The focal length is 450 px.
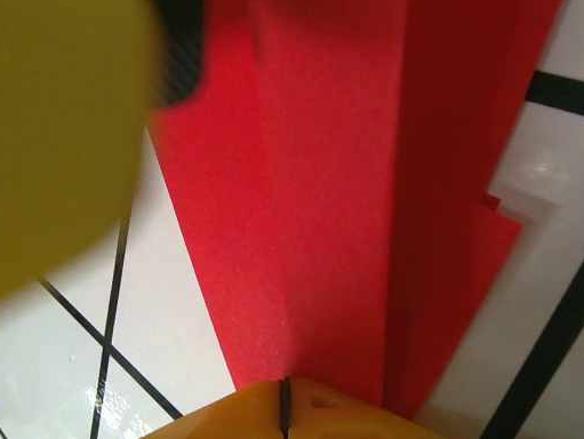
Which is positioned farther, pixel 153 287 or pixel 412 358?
pixel 153 287

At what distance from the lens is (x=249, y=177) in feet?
0.29

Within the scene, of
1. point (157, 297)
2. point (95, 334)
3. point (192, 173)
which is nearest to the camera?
point (192, 173)

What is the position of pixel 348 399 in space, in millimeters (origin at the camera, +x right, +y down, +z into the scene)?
(10, 32, 79)

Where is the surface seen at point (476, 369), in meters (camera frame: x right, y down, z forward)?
(0.029, 0.024, 0.071)

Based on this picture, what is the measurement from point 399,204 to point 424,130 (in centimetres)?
1.1

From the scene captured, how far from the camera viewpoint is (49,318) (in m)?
0.16

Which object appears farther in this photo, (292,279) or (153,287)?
(153,287)

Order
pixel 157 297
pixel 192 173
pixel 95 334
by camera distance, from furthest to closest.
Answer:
1. pixel 95 334
2. pixel 157 297
3. pixel 192 173

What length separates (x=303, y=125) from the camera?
0.08 m

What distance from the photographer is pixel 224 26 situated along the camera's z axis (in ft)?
0.29

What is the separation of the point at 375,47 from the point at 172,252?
7.0 centimetres

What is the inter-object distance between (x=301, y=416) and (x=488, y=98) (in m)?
0.06

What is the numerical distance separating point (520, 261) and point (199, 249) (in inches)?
2.50

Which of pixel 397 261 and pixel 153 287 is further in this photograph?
pixel 153 287

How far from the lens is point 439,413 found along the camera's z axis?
7.5 cm

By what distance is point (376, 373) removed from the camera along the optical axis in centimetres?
7.7

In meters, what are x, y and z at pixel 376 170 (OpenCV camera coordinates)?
(0.013, -0.007, 0.071)

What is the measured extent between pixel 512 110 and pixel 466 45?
11 mm

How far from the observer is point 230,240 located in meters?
0.09

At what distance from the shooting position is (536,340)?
65mm

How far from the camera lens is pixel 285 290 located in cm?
8.5

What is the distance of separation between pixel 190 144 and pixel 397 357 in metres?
0.06
